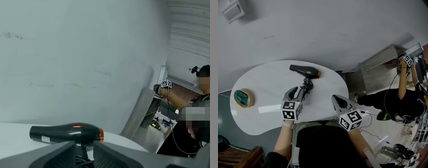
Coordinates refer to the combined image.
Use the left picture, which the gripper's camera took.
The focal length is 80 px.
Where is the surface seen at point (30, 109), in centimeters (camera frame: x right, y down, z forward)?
(-27.7, 8.9, 23.1)

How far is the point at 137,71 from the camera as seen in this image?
0.74 m

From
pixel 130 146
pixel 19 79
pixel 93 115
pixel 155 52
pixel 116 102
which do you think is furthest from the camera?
pixel 155 52

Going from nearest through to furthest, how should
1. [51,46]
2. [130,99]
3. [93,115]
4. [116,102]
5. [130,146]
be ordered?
[51,46]
[130,146]
[93,115]
[116,102]
[130,99]

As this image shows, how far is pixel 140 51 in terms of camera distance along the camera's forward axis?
706mm

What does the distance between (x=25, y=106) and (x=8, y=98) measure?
0.07 m

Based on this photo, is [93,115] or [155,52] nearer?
[93,115]

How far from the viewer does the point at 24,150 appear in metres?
0.12

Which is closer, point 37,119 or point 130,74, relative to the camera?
point 37,119

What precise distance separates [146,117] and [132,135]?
60.5cm

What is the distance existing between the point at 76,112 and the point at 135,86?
0.60 m

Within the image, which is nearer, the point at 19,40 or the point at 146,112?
the point at 19,40

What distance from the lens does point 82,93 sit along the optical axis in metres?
0.40

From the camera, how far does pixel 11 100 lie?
0.574 feet

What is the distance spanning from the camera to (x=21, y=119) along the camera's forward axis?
0.20 metres

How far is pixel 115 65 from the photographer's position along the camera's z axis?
1.719ft

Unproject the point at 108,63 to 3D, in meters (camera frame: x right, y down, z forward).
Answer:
(0.022, -0.112, 0.478)

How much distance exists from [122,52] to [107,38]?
14.4cm

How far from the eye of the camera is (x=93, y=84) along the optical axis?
1.439 feet

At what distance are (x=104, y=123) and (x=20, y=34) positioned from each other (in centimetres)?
69.4

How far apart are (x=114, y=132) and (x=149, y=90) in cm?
57.0

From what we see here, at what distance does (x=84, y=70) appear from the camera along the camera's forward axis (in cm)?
38.1

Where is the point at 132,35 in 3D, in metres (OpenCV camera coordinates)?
(0.195, -0.331, 0.573)
